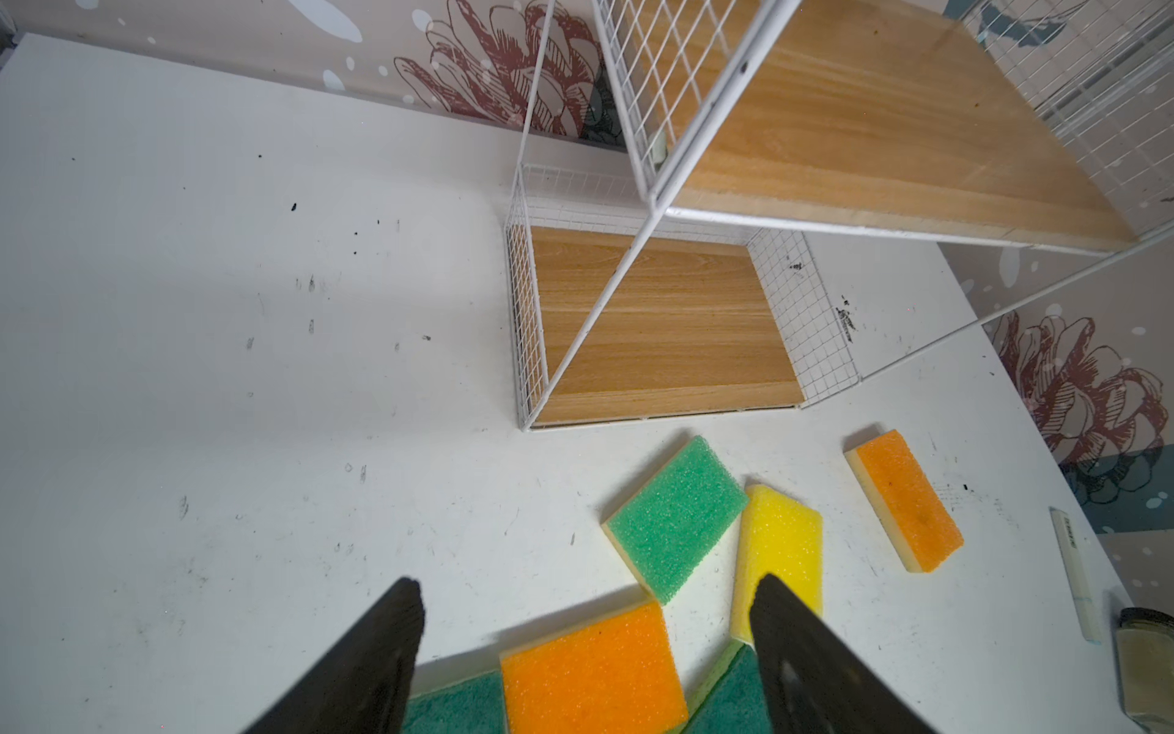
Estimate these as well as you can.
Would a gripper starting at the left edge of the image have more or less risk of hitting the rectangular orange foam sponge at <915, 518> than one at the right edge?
less
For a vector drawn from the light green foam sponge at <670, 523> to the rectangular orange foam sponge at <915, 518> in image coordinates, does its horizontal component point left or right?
right
